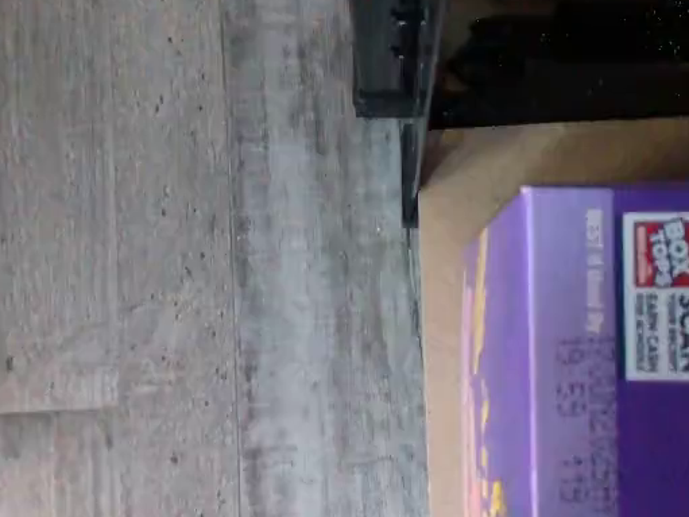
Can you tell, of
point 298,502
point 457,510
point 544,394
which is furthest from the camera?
point 298,502

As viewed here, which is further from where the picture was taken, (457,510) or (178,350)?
(178,350)

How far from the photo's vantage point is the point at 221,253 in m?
0.401

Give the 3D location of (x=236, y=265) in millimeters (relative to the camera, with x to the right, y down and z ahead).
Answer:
(-53, 3, 400)

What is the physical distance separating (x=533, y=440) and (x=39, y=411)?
0.332 meters

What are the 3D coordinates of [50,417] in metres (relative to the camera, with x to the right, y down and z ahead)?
(-0.142, 0.077, 0.398)

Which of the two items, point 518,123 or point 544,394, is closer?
point 544,394

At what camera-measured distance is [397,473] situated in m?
0.389

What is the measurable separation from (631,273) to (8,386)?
0.353 metres

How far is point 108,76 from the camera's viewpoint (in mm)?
409

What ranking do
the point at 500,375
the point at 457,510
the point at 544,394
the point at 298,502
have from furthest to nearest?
the point at 298,502
the point at 457,510
the point at 500,375
the point at 544,394

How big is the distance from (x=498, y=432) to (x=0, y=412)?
0.316 meters

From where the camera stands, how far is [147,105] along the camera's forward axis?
1.337ft

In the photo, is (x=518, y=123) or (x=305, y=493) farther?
(x=305, y=493)

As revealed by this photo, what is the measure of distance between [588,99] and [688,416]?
19.7 cm

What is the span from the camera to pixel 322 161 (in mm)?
402

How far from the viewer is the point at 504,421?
14.8 centimetres

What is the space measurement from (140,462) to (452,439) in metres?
0.163

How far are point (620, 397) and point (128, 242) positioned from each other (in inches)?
12.65

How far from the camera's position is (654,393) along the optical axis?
11.8cm

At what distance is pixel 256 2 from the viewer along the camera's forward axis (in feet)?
1.340

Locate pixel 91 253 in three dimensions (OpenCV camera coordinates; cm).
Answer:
(-12.4, -0.3, 40.4)

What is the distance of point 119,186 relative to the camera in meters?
0.405
